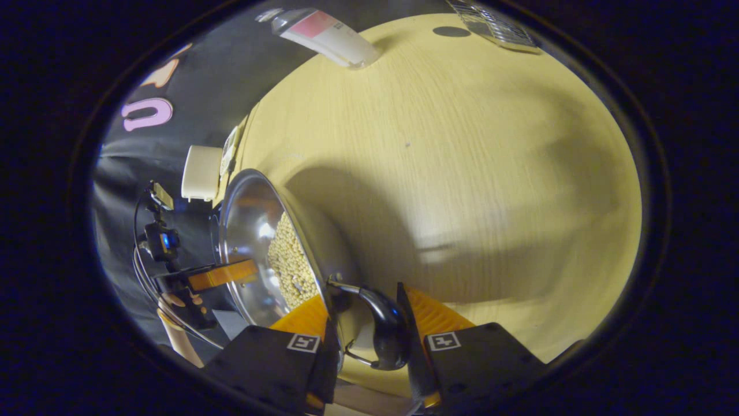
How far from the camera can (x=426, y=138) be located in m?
0.139

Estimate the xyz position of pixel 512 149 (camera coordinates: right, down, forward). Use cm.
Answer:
(10.7, -5.3, 10.1)

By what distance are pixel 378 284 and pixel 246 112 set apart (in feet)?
2.072

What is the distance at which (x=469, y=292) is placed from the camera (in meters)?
0.117

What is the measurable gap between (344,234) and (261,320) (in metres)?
0.232

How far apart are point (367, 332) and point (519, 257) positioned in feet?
0.552

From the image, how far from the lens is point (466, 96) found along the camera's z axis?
11.5cm

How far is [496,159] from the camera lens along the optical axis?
10.9 centimetres

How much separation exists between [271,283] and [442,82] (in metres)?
0.376

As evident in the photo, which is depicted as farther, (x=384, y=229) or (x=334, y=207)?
(x=334, y=207)

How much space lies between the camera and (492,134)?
0.356 feet

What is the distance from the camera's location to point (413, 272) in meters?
0.144

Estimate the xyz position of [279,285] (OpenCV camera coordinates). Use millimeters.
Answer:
(-140, 128, 241)

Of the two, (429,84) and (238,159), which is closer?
(429,84)

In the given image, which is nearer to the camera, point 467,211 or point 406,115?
point 467,211

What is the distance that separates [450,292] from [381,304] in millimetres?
70

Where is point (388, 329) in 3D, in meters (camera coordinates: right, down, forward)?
(0.010, 0.073, 0.083)

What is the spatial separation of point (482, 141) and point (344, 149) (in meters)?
0.135

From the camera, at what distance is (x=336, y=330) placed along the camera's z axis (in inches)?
3.33

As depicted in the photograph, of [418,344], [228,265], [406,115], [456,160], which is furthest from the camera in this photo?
[228,265]

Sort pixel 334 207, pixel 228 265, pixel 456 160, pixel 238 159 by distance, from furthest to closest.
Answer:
pixel 238 159 > pixel 228 265 > pixel 334 207 > pixel 456 160

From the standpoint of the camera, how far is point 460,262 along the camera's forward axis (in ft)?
0.406

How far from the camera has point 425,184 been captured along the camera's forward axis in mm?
140
